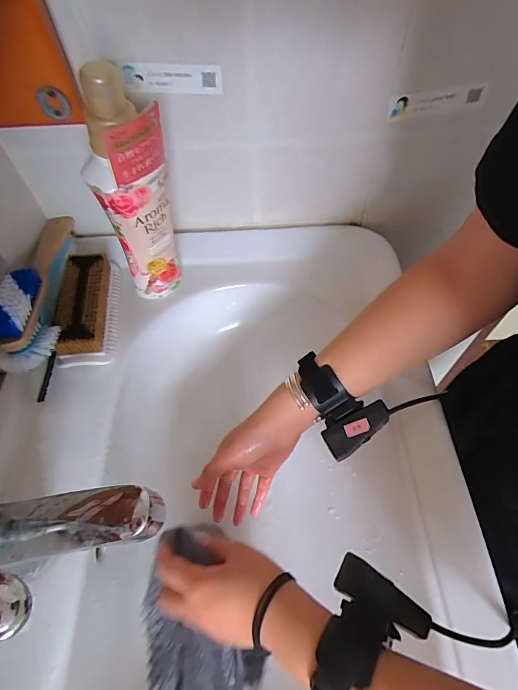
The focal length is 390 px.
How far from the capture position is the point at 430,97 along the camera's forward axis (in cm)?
41.6

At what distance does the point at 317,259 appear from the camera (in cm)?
53.8

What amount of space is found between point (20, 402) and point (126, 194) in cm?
25.4

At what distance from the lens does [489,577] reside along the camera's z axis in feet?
1.092

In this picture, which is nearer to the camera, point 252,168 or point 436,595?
point 436,595

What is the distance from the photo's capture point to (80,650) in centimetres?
43.7

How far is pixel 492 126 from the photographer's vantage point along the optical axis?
1.456ft

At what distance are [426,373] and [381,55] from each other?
32.1 centimetres

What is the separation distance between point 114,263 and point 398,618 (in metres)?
0.504

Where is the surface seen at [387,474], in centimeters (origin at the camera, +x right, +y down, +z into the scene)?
(13.5, 13.7, 41.0)

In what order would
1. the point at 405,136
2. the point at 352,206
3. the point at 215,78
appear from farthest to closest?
the point at 352,206
the point at 405,136
the point at 215,78

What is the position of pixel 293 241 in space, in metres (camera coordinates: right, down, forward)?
(0.049, -0.148, 0.554)

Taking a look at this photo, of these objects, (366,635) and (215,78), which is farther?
(215,78)

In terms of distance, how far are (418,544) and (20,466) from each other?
40.1 cm

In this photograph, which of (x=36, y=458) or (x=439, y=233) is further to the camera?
(x=439, y=233)

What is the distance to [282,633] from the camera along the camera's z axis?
0.268m

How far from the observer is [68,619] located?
13.55 inches

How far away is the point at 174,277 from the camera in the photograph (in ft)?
1.668

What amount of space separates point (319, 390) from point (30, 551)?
0.259 meters

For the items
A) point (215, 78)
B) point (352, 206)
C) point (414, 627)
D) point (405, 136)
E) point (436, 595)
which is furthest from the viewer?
point (352, 206)

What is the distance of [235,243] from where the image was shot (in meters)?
0.558

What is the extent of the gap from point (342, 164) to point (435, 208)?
15.4 centimetres

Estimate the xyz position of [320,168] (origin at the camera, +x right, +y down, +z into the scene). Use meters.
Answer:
(0.075, -0.217, 0.478)
